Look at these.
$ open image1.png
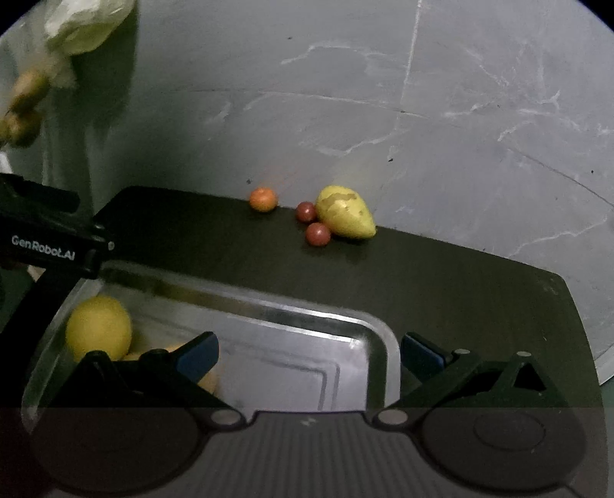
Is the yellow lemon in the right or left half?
left
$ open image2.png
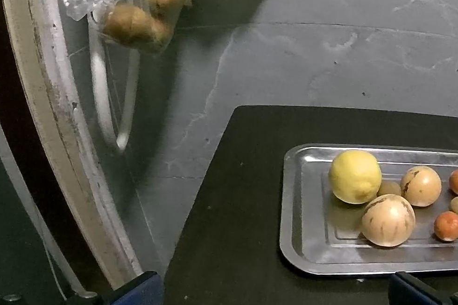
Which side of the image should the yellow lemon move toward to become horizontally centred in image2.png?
left
